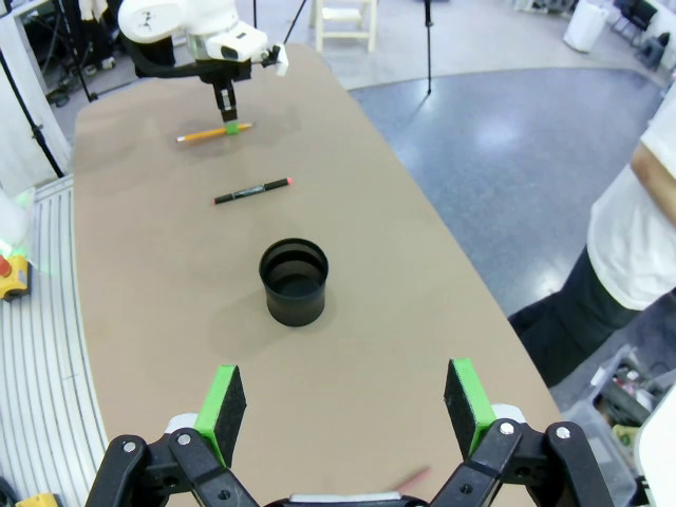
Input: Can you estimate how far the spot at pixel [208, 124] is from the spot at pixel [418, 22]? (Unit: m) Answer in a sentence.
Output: The distance of the spot at pixel [418, 22] from the spot at pixel [208, 124] is about 3.11 meters.
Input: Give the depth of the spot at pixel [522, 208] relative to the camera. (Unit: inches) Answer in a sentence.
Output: The estimated depth of the spot at pixel [522, 208] from the camera is 76 inches.
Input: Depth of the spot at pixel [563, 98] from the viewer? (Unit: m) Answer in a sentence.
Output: In camera coordinates, the spot at pixel [563, 98] has a depth of 2.59 meters.
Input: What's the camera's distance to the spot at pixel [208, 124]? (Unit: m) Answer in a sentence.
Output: Looking through the camera, the spot at pixel [208, 124] is about 0.71 meters away.
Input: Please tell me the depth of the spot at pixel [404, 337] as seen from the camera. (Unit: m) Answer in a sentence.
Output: The z-distance from the camera to the spot at pixel [404, 337] is 0.52 meters.
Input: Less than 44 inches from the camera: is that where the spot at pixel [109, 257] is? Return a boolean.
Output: True
